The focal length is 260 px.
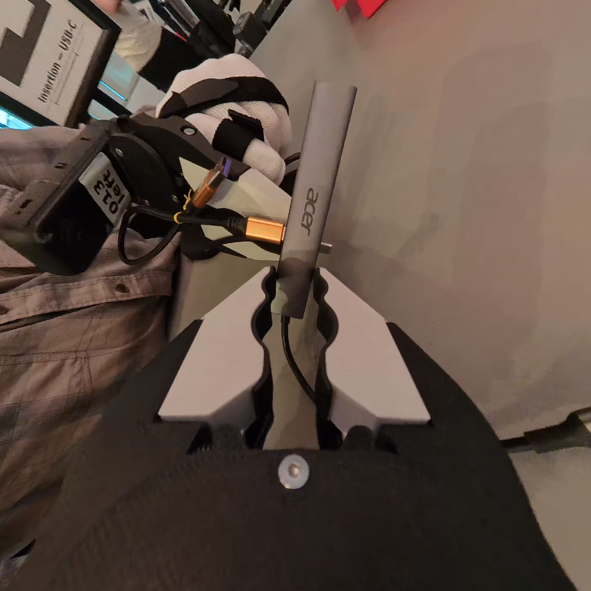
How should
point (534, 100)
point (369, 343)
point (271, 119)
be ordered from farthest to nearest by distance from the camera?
point (271, 119) > point (534, 100) > point (369, 343)

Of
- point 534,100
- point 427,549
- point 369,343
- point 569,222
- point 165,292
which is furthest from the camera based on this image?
point 165,292

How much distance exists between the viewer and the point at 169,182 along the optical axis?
166mm

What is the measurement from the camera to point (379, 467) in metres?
0.05

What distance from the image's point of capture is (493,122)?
0.454 ft

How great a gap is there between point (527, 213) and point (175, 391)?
157mm

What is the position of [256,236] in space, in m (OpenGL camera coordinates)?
(-0.023, 0.035, -0.151)

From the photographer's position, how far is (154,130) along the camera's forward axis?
14.3 centimetres

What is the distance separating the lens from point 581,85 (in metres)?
0.12

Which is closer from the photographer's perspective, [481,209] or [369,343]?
[369,343]

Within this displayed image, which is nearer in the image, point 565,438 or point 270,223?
point 565,438

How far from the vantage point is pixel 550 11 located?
136mm

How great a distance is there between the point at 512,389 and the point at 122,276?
13.76 inches

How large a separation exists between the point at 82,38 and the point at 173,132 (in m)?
0.62

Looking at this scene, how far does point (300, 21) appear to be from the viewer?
0.37m

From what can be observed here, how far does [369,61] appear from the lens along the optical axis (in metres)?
0.23

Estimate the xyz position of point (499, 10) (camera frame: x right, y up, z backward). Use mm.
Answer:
(124, 174, -157)

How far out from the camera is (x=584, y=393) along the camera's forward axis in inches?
3.50

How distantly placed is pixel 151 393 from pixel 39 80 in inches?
28.68

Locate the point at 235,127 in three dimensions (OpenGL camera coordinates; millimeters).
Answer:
(-36, 99, -151)

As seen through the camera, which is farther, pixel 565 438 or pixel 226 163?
pixel 226 163

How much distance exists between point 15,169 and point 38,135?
53mm

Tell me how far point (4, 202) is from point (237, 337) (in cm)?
35.2
